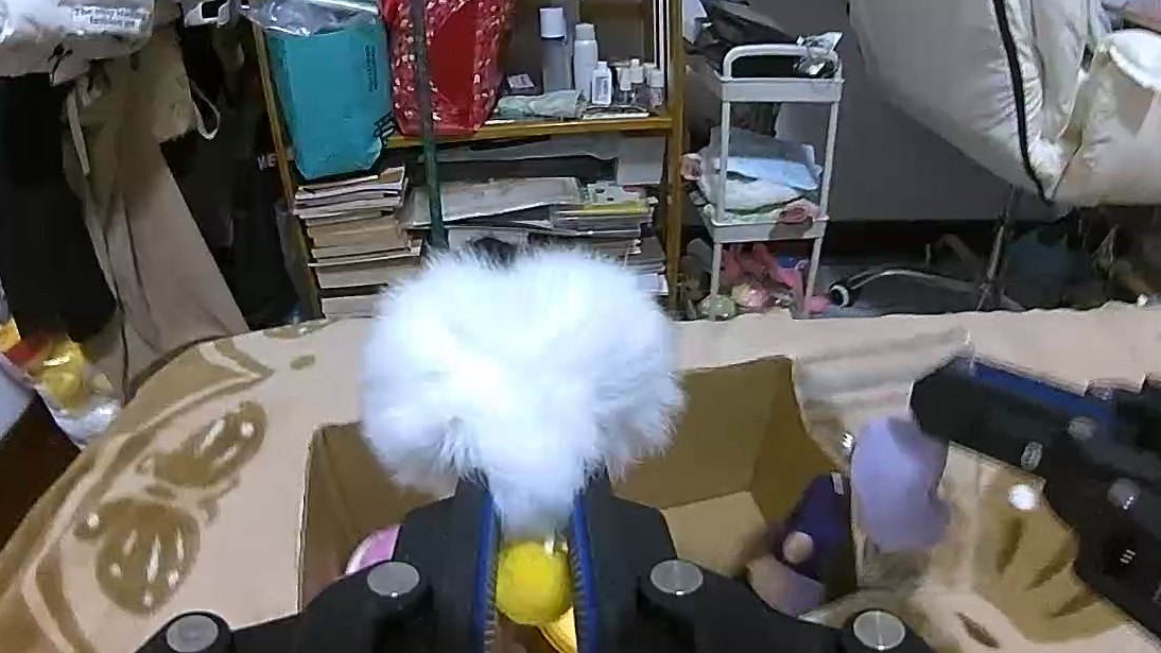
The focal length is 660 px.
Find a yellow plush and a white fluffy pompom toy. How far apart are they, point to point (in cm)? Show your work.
Yellow plush: pixel (537, 579), depth ~ 10.2 cm
White fluffy pompom toy: pixel (521, 377), depth ~ 10.7 cm
Gap in the image plane ~ 3.4 cm
Depth gap = 10.7 - 10.2 = 0.5 cm
Distance = sqrt(gap in the image plane**2 + depth gap**2) = sqrt(3.4**2 + 0.5**2) = 3.4 cm
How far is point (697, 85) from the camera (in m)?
1.058
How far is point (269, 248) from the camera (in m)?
1.145
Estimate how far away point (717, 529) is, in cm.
35.6
